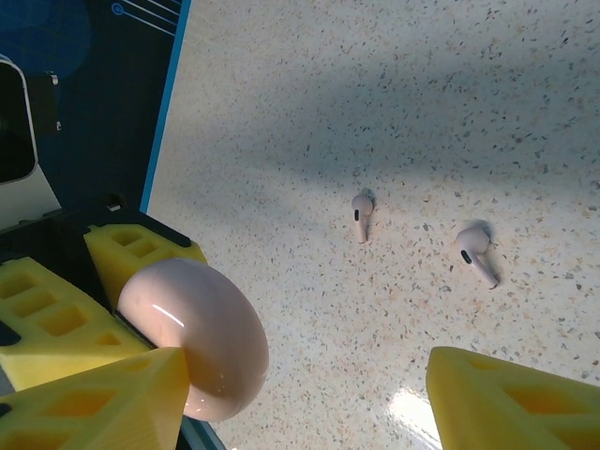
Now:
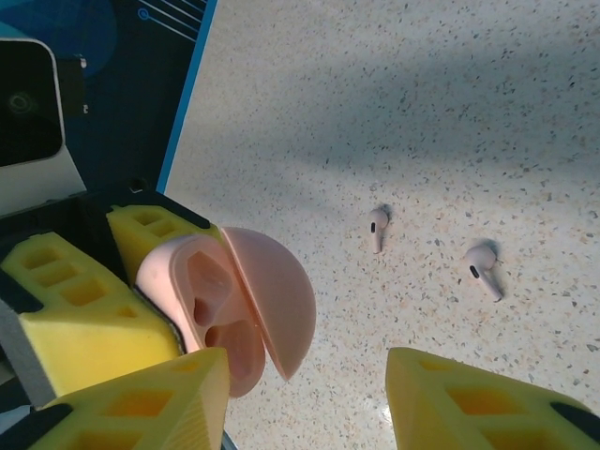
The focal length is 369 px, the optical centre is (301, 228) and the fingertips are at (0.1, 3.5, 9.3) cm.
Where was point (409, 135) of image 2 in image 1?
[391, 113]
